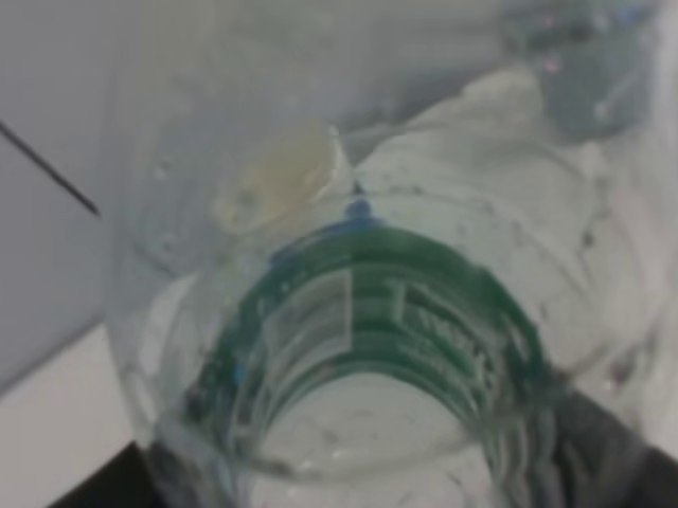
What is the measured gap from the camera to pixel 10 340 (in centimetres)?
44.9

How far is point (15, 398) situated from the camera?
1.290 ft

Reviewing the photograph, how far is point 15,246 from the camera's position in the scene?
0.424 metres

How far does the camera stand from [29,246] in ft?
1.406

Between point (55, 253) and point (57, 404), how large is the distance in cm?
11.3

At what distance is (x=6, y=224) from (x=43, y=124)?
73 millimetres

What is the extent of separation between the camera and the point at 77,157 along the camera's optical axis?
408 mm

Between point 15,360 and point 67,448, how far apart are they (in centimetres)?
13.2

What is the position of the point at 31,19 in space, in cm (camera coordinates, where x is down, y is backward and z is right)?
(-13.1, -35.6, -17.3)

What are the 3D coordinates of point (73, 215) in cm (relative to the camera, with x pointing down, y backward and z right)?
(-2.8, -42.8, -17.9)

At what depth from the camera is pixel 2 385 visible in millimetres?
413

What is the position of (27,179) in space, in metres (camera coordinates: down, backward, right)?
(-0.049, -0.405, -0.198)

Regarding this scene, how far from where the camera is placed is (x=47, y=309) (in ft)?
1.488

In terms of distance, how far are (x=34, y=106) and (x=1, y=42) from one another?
39 millimetres

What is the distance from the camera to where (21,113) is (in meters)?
0.382

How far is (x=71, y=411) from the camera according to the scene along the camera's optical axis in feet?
1.192
